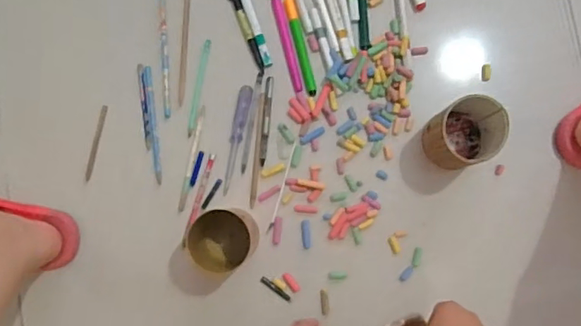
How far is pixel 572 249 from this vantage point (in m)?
0.71

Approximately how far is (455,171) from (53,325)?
58.9 centimetres

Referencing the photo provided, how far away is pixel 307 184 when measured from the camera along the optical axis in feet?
2.35

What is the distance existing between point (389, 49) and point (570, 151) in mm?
266

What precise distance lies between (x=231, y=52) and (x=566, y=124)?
0.46 metres

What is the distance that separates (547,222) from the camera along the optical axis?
2.342ft

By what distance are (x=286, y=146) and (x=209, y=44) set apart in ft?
0.60

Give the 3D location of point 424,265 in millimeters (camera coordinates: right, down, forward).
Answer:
(179, 136, 714)

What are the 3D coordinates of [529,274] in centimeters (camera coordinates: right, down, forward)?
(31.5, 14.7, 71.0)

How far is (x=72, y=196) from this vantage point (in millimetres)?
731

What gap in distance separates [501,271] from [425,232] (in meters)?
0.11

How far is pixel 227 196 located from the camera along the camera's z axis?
72.2cm

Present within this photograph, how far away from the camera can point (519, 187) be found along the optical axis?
712mm

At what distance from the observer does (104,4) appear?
0.76 m

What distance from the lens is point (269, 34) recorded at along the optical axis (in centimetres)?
73.3

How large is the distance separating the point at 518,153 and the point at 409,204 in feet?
0.52

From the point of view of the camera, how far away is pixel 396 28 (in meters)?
0.73

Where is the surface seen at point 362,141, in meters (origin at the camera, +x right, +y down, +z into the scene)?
(0.097, -0.029, 0.721)
